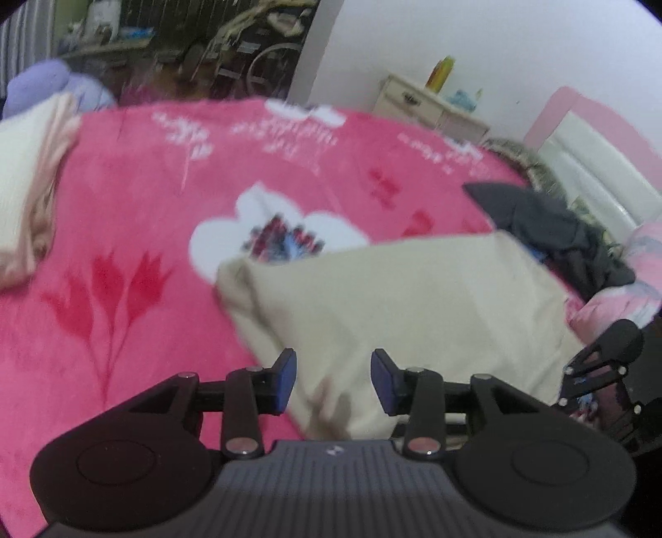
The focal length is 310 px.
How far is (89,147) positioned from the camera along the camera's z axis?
1.090 feet

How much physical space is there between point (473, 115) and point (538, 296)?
60.61 inches

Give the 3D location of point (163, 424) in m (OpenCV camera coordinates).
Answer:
(-0.042, 0.035, 0.062)

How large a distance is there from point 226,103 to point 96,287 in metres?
0.50

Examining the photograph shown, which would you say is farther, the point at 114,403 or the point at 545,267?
the point at 545,267

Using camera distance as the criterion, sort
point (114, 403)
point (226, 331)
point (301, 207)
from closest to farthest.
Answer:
1. point (114, 403)
2. point (226, 331)
3. point (301, 207)

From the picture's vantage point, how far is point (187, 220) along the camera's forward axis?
0.32 meters

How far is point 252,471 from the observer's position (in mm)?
54

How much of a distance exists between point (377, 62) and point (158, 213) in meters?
1.70

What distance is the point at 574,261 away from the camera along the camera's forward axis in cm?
54.3

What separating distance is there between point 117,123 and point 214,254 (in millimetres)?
370

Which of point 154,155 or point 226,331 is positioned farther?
point 154,155

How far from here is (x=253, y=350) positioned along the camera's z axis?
0.25 meters

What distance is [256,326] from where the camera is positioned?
257mm

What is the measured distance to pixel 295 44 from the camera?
1505 millimetres

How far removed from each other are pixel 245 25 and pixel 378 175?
5.822ft

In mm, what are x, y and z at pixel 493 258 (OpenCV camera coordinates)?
(239, -39, 418)

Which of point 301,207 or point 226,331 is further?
point 301,207

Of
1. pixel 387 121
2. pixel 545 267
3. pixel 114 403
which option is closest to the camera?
pixel 114 403

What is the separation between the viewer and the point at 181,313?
24.9cm

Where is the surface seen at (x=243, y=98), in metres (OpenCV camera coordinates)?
(-0.617, -1.276, 1.781)

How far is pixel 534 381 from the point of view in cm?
28.0

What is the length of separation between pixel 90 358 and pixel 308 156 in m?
0.45
